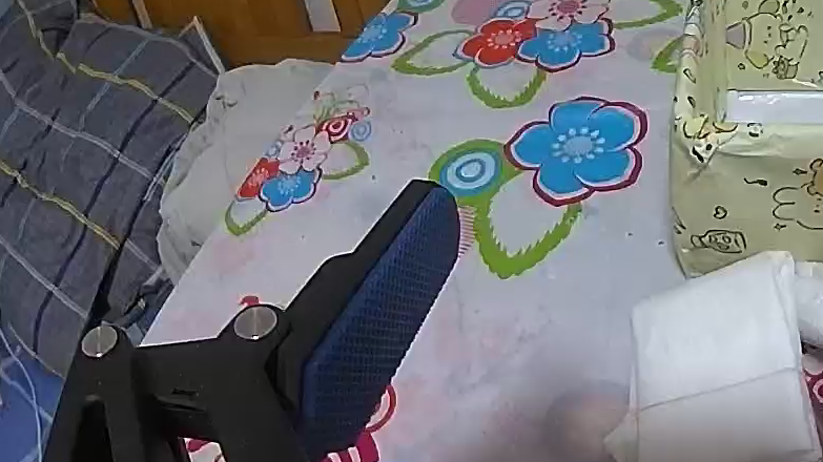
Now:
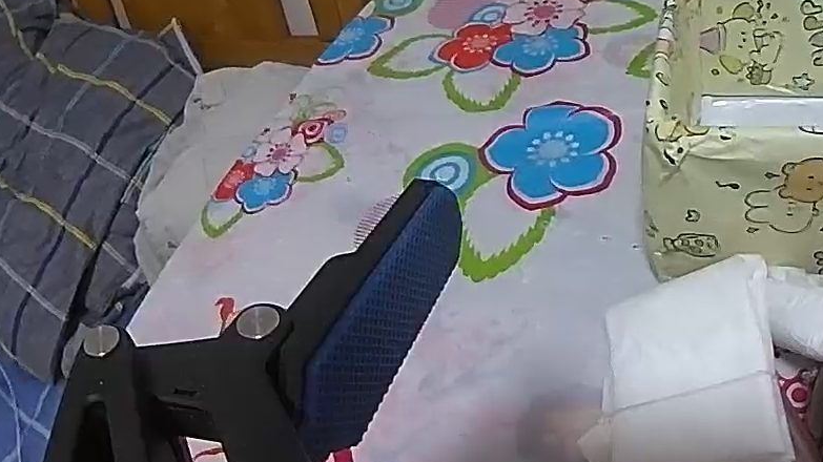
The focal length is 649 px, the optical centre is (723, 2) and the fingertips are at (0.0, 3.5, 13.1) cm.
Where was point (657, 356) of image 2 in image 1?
[683, 353]
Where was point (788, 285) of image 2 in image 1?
[816, 281]
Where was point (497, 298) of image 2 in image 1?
[523, 295]
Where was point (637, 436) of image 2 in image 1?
[663, 433]
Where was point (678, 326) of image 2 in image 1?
[704, 323]
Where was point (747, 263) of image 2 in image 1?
[774, 259]
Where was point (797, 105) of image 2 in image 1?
out of view
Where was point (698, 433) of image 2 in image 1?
[724, 430]
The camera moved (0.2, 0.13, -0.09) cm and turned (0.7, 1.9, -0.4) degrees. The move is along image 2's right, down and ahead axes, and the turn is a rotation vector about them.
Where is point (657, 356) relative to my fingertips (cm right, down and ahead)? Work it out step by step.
Match in image 1: (683, 353)
Lens distortion: too large to triangulate
Depth ~ 20.8 cm
Right of the camera ~ -2.4 cm
Down from the camera ~ 12.8 cm
Offset = (right, down, depth) - fingertips = (-2.4, 12.8, 20.8) - (0.0, 3.5, 13.1) = (-2.4, 9.3, 7.7) cm
If I closed now, would that point be between the fingertips? no
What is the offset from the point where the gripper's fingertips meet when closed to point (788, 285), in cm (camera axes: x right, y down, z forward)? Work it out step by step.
Match in image 1: (816, 281)
Lens distortion: too large to triangulate
Depth ~ 24.2 cm
Right of the camera ~ 2.6 cm
Down from the camera ~ 11.3 cm
Offset = (right, down, depth) - fingertips = (2.6, 11.3, 24.2) - (0.0, 3.5, 13.1) = (2.6, 7.8, 11.1) cm
If I closed now, would that point be between the fingertips? no
